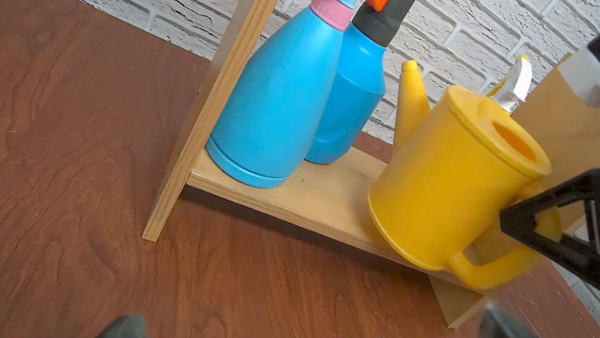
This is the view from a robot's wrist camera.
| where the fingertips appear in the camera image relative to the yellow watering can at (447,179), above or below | below |
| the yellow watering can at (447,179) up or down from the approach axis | down |
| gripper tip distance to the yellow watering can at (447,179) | 0.212 m |
